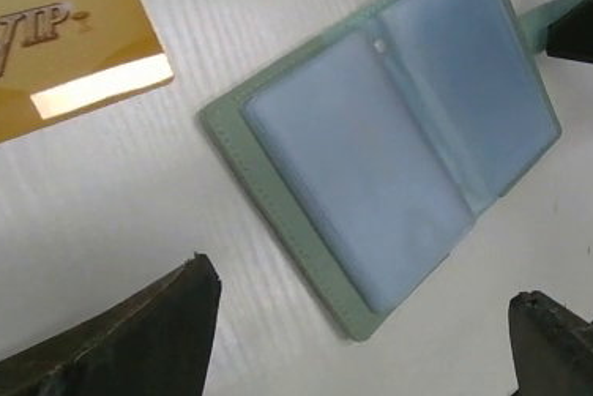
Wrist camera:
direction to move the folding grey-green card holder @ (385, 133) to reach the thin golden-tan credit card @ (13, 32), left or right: left
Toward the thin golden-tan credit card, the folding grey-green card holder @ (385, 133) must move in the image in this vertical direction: up.
